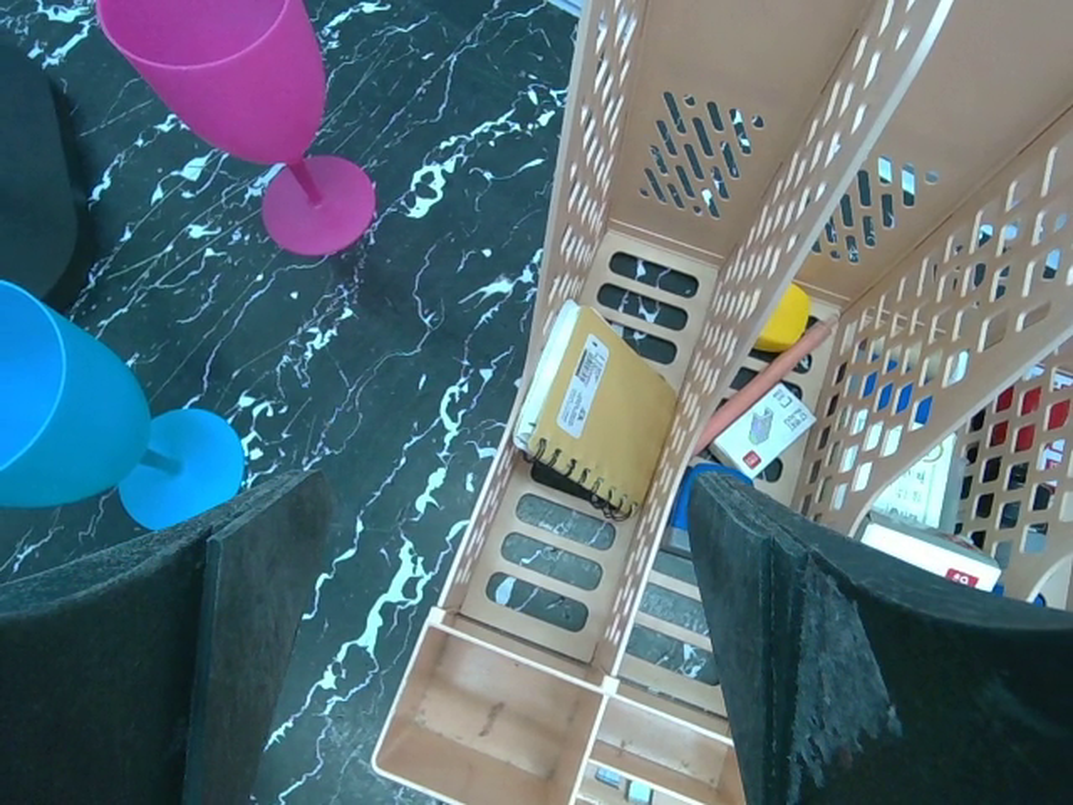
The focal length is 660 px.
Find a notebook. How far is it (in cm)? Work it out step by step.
Location: (597, 406)
Edge pixels: (570, 479), (626, 344)
Size in the image = sqrt((626 - 570)**2 + (479 - 344)**2) = 146 px
Physical size ~ 7.8 cm
Distance from the camera = focal length * physical size / size in the image = 660 * 7.8 / 146 = 35.3 cm
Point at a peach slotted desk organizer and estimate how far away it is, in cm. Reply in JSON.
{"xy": [884, 222], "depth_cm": 32.6}
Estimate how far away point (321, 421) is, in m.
0.398
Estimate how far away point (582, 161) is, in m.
0.239
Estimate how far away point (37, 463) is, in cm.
23.3
